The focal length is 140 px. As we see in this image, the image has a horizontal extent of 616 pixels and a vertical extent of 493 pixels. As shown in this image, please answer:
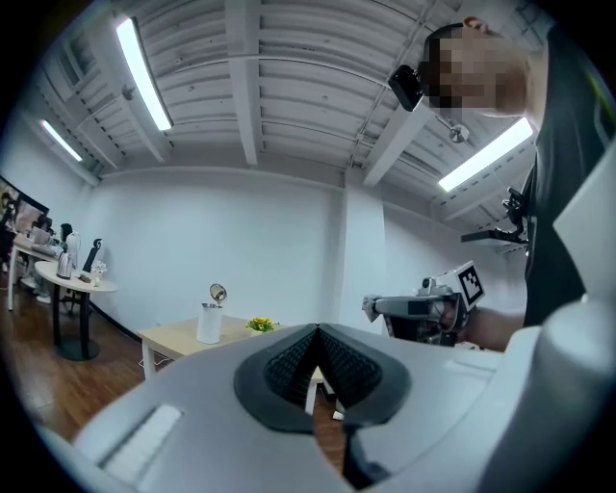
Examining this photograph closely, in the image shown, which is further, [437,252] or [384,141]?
[437,252]

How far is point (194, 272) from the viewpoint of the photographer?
135.1 cm

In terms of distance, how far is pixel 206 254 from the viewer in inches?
55.93

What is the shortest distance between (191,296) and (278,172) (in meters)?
1.78

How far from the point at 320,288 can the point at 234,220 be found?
125.0 cm

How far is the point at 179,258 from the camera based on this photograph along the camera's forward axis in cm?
134.7

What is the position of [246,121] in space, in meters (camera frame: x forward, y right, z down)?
(1.098, -0.618, -1.243)

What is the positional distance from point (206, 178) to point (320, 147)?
1575mm

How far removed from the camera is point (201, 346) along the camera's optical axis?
0.58m

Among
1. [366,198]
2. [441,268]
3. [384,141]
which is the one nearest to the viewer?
[384,141]

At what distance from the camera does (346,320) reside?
127.8 centimetres

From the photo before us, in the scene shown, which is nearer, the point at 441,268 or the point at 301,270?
the point at 301,270

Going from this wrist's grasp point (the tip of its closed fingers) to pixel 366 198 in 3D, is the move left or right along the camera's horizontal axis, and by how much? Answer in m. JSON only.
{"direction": "right", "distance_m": 0.686}

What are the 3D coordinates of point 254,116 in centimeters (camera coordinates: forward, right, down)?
(114.2, -56.7, -134.8)

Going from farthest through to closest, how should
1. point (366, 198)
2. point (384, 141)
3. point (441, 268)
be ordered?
1. point (441, 268)
2. point (366, 198)
3. point (384, 141)

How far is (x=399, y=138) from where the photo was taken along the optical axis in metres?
1.04

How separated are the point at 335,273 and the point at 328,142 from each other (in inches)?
62.53

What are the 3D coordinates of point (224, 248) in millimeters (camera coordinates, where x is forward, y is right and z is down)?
(1473, -938, 12)

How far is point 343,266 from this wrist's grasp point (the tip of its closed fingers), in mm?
1359

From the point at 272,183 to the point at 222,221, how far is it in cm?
78.3

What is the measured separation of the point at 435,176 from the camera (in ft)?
5.09

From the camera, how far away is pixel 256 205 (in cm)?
164.4

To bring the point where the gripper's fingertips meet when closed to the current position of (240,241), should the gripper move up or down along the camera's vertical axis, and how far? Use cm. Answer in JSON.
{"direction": "up", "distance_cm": 12.7}

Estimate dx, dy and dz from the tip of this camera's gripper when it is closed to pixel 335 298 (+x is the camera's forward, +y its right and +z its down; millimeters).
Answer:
(1357, 262, 486)

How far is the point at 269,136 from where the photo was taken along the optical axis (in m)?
1.51

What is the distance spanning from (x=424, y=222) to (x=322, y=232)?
72.31 inches

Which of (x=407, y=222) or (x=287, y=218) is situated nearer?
(x=287, y=218)
